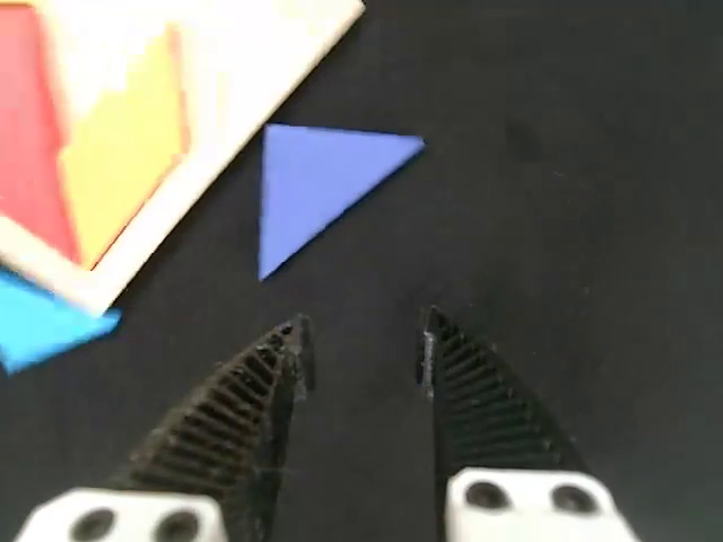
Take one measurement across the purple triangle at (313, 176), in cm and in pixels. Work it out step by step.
Real span ≈ 3.7 cm
Edge pixels: (270, 124), (343, 212)
Span in pixels = √((343 - 270)² + (212 - 124)²) = 114 px
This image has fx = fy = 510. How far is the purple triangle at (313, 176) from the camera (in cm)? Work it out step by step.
Distance = focal length × real span / span in pixels = 510 × 3.7 / 114 = 16.6 cm
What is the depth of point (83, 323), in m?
0.171
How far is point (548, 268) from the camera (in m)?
0.199
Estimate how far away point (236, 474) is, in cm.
8.3
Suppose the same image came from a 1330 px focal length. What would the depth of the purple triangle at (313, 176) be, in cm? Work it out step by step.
Distance = focal length × real span / span in pixels = 1330 × 3.7 / 114 = 43.2 cm
